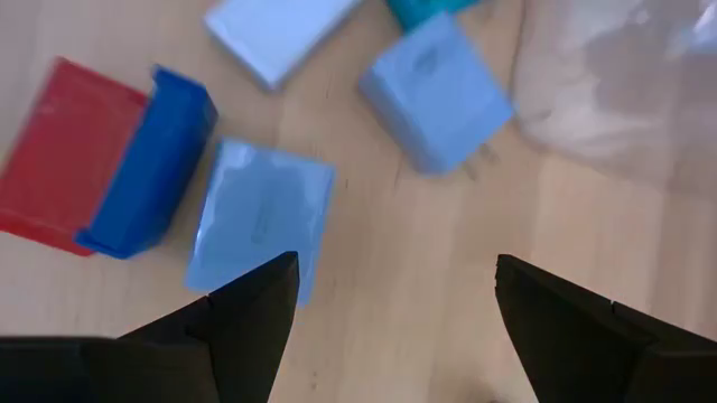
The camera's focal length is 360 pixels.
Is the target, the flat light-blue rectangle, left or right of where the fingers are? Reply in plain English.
Left, judging by the image.
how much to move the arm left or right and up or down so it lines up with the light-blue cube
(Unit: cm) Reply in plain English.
Slide 2.0 centimeters right and 4.7 centimeters up.
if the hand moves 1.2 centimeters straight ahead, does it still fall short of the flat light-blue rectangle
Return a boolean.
True
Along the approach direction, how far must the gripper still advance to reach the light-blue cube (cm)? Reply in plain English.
The light-blue cube is 5.7 centimeters ahead.
